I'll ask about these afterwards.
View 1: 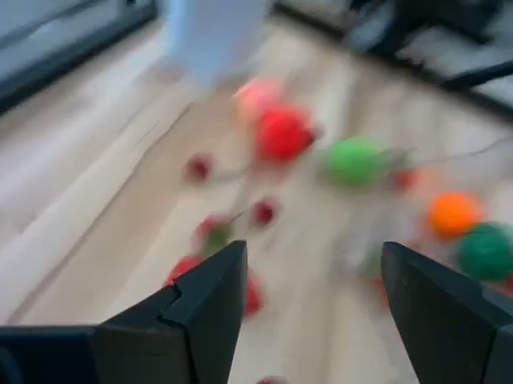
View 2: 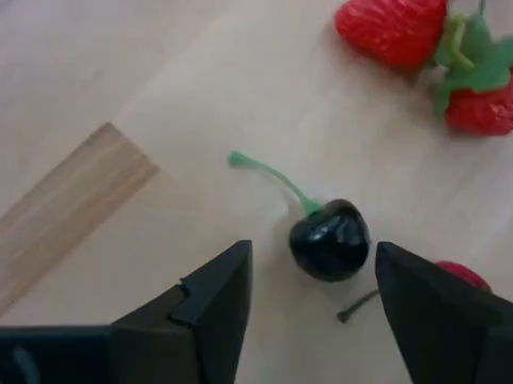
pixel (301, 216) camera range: 0.121 meters
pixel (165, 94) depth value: 0.117 meters
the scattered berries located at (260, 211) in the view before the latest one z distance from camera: 0.326 meters
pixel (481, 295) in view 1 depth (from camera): 0.066 meters
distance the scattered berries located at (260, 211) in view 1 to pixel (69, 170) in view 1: 0.176 meters
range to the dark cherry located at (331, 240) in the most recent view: 0.101 meters
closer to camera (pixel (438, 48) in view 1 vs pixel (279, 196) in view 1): pixel (279, 196) in view 1
